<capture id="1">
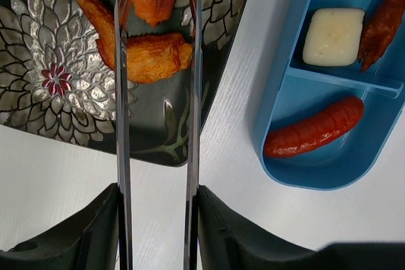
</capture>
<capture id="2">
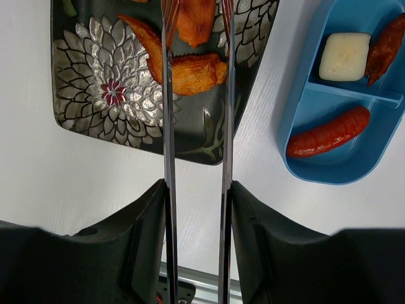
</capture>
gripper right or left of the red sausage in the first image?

left

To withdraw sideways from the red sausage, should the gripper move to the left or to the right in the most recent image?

left

